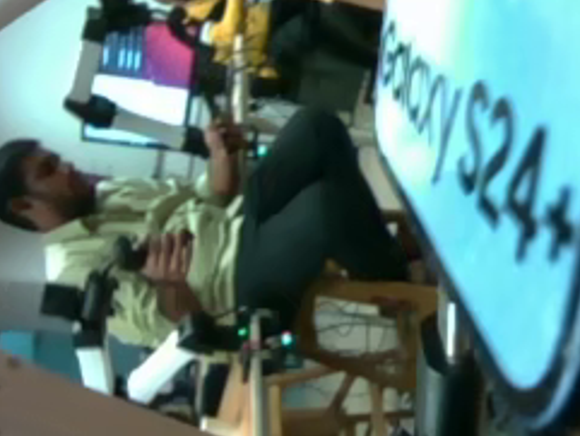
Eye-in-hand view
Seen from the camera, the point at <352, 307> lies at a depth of 196.6 centimetres.
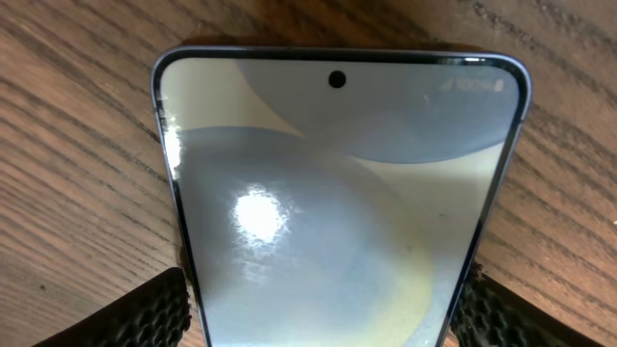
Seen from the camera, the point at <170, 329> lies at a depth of 8.4 centimetres.
